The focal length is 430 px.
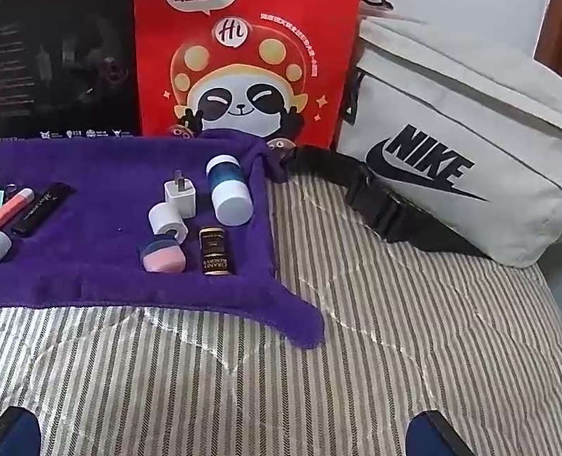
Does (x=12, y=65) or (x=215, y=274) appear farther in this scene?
(x=12, y=65)

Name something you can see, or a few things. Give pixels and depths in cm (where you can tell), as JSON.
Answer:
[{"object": "blue-and-white jar", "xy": [231, 188], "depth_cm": 39.5}, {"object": "white charger plug", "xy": [180, 195], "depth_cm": 39.0}, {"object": "dark tube", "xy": [217, 252], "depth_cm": 36.3}, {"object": "purple towel", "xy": [96, 261]}, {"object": "pink-blue eraser", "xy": [161, 255], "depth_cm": 34.3}]

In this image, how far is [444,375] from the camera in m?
0.316

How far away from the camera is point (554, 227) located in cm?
38.3

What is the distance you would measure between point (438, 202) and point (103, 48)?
401 millimetres

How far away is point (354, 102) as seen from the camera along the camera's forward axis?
47.1cm

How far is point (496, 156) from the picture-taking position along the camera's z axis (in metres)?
0.381

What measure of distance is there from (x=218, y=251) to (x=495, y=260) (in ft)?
0.985

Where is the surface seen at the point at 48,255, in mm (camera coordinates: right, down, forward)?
(-211, 20, 350)

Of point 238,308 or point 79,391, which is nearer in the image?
point 79,391

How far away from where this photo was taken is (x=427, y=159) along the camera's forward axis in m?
0.428

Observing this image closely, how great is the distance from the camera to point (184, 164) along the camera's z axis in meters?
0.462

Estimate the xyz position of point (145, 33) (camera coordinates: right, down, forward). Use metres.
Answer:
(-0.136, -0.211, 0.407)

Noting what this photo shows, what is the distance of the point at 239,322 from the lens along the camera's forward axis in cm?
32.7

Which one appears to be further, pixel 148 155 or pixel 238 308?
pixel 148 155

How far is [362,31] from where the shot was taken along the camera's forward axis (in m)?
0.421

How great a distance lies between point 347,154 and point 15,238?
1.242ft
